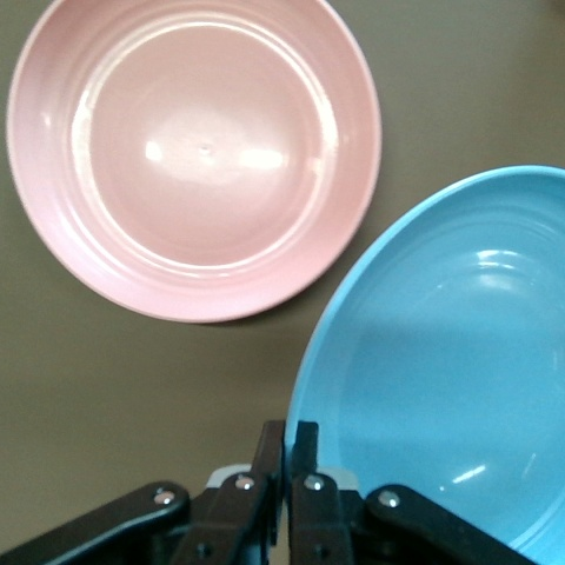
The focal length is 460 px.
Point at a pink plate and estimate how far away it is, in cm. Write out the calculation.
Pixel: (195, 138)
Edges: (11, 161), (378, 161)
Size in the image = 378 − 11 = 367 px
Real size ≈ 20.2 cm
Depth = focal length × real size ÷ size in the image = 460 × 20.2 ÷ 367 = 25.3 cm
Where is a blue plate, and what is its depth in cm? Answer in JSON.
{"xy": [491, 370], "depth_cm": 19.3}
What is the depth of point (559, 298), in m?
0.192
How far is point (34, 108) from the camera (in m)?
0.250
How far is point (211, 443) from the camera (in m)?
0.296
